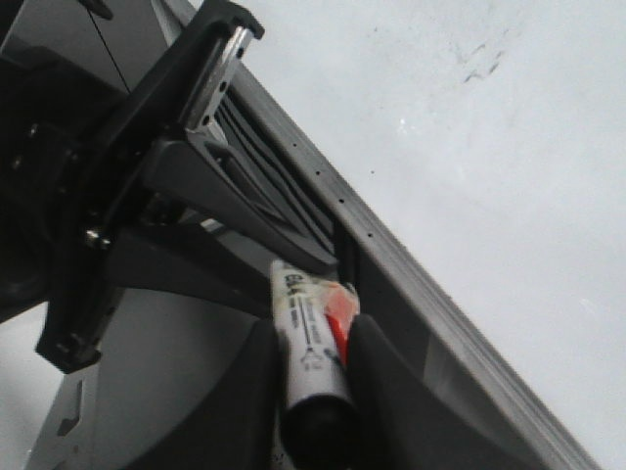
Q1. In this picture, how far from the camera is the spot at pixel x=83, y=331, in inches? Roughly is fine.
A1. 8 in

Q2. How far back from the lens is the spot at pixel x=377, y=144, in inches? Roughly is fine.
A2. 12 in

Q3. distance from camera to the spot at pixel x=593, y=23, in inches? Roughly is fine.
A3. 9 in

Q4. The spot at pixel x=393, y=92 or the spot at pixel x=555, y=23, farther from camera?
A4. the spot at pixel x=393, y=92

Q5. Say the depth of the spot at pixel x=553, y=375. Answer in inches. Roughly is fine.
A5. 8 in

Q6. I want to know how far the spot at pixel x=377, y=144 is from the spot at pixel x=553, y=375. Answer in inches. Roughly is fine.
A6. 6 in

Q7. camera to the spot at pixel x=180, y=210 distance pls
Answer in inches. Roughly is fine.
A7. 8 in

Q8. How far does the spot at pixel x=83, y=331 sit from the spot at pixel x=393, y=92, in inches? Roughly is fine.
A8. 8 in

